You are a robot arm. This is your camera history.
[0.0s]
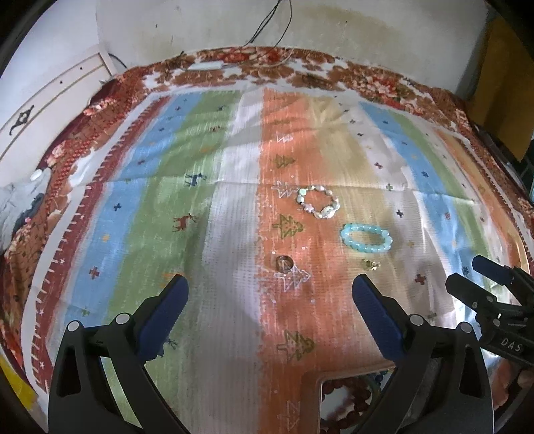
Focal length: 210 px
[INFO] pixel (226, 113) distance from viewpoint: 43 cm
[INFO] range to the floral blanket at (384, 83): 66 cm
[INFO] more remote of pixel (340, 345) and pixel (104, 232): pixel (104, 232)
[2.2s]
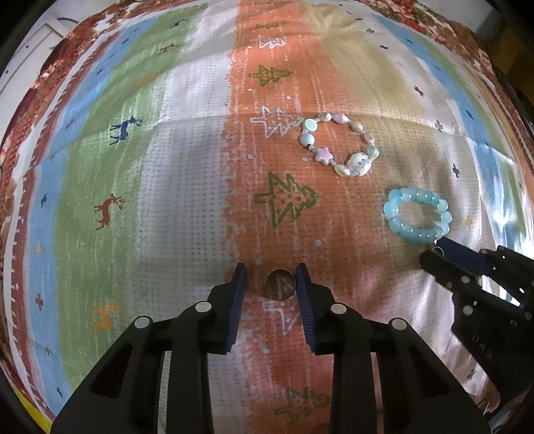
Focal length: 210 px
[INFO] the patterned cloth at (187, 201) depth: 13 cm
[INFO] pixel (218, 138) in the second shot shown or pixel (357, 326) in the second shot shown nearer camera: pixel (357, 326) in the second shot shown
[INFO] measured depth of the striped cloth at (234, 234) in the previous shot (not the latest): 26 cm
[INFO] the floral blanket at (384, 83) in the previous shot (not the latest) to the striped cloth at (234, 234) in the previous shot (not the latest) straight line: 92 cm
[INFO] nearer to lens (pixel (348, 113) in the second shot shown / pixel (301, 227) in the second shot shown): pixel (301, 227) in the second shot shown
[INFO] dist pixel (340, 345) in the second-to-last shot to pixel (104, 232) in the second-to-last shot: 36 cm
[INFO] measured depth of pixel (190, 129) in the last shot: 15 cm
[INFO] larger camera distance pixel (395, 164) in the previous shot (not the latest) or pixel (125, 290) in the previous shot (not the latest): pixel (395, 164) in the previous shot (not the latest)
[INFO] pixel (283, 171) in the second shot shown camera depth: 14 cm
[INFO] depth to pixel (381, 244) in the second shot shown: 13 cm
